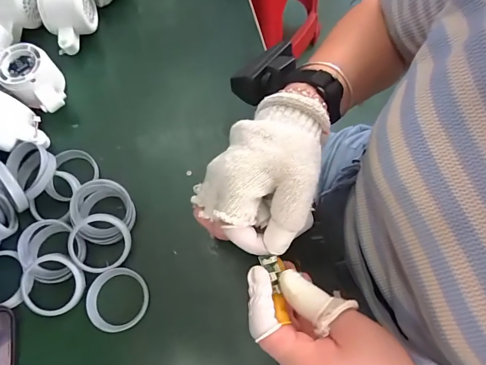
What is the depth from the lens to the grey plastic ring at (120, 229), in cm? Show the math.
Opposite edges: (67, 243), (131, 243)
Actual span across the line of sight ≈ 6.4 cm
Span in pixels = 131 − 67 = 64 px
Focal length ≈ 370 px
Distance from the camera = focal length × actual span ÷ span in pixels = 370 × 6.4 ÷ 64 = 37.0 cm
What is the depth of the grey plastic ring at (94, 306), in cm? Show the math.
Opposite edges: (116, 267), (116, 332)
Actual span across the line of sight ≈ 6.5 cm
Span in pixels = 332 − 267 = 65 px
Distance from the camera = focal length × actual span ÷ span in pixels = 370 × 6.5 ÷ 65 = 37.0 cm
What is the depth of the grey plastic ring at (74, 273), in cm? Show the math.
Opposite edges: (20, 285), (85, 285)
Actual span across the line of sight ≈ 6.4 cm
Span in pixels = 85 − 20 = 65 px
Distance from the camera = focal length × actual span ÷ span in pixels = 370 × 6.4 ÷ 65 = 36.4 cm
